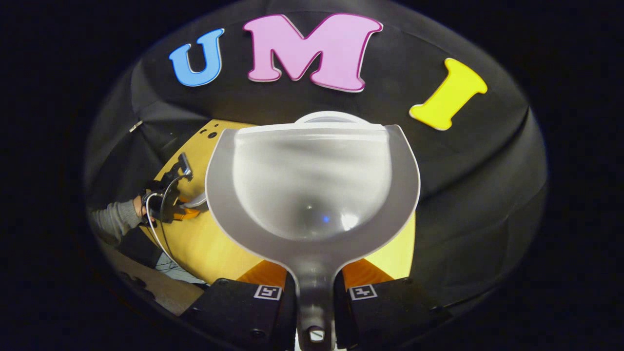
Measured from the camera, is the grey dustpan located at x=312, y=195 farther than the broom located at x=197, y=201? Nope
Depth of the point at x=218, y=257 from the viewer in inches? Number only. 13
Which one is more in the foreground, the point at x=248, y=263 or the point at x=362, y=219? point at x=362, y=219
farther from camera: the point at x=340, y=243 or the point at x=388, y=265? point at x=388, y=265
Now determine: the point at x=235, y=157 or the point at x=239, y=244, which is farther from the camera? point at x=235, y=157
